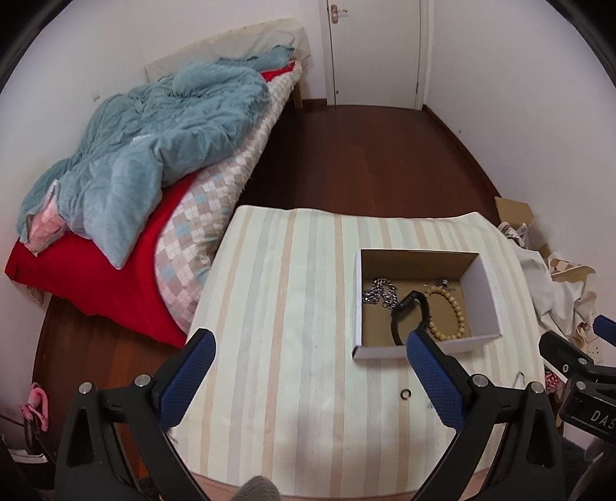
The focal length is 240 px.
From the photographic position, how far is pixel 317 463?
201mm

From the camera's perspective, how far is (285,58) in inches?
50.42

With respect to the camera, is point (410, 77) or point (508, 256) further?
point (410, 77)

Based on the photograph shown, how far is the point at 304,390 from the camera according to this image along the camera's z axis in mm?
257

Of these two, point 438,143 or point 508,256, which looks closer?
point 508,256

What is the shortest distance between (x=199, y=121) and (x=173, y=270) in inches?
16.63

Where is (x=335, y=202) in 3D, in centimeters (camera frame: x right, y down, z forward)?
(12.0, -27.7, 107.7)

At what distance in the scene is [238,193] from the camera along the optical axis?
21.57 inches

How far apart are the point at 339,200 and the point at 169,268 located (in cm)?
86.8

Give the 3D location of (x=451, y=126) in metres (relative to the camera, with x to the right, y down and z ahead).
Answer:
(1.096, -1.043, 1.373)

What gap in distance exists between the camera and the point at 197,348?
0.286 ft

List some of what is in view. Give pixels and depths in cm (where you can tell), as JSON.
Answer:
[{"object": "desk", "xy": [293, 308], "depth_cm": 32.2}, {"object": "cardboard box", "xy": [487, 293], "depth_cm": 23.7}, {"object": "beaded bracelet", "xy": [452, 312]}, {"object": "black band", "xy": [403, 306]}, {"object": "small dark ring", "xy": [406, 393]}, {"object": "silver chain", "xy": [381, 294]}]

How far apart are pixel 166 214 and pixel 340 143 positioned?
1311 mm

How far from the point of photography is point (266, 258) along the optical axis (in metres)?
0.375

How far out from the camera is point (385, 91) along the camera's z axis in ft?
5.601

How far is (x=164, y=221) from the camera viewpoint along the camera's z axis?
38.6 cm

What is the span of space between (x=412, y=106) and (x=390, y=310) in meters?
2.343
